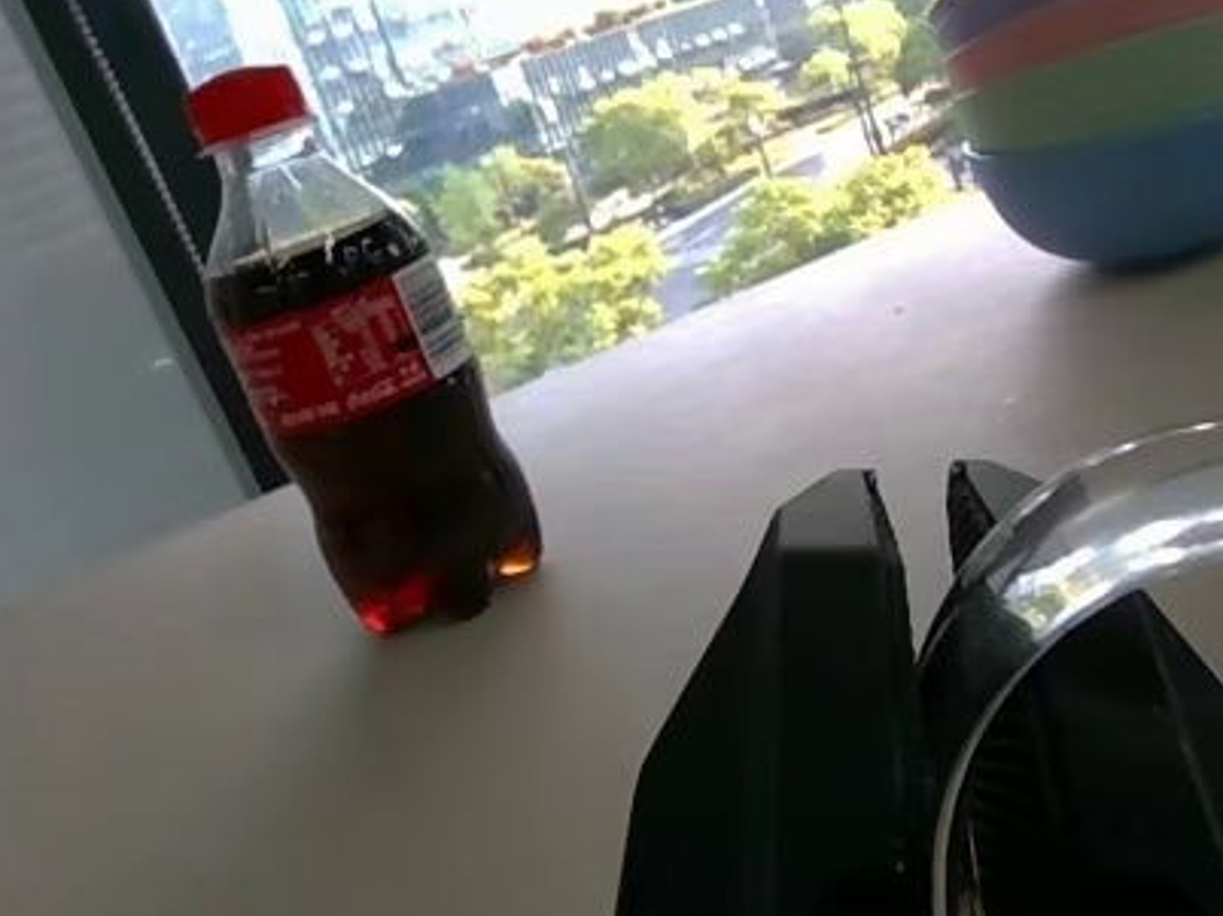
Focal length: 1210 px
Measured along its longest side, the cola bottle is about 5.9 inches.
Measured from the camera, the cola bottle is 11.6 inches away.
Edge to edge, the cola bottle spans 2.2 inches.
